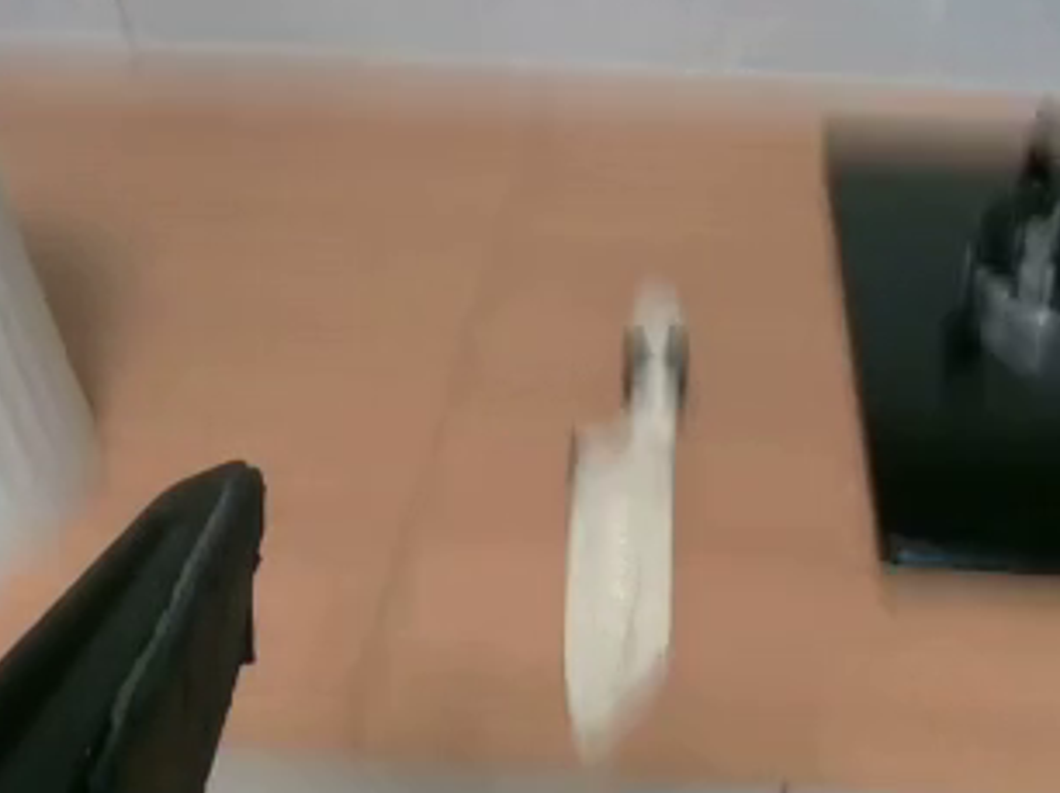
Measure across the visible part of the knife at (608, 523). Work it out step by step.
Physical size ≈ 4.3 cm
Opposite edges: (571, 521), (675, 527)
Size in the image = √((675 - 571)² + (527 - 521)²) = 104 px
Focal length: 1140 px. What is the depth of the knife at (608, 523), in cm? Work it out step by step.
Depth = focal length × physical size / size in the image = 1140 × 4.3 / 104 = 47.1 cm
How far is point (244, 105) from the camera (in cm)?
75.4
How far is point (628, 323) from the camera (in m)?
0.591
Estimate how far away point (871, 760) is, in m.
0.409
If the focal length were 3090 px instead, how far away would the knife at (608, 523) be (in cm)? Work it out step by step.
Depth = focal length × physical size / size in the image = 3090 × 4.3 / 104 = 127.8 cm
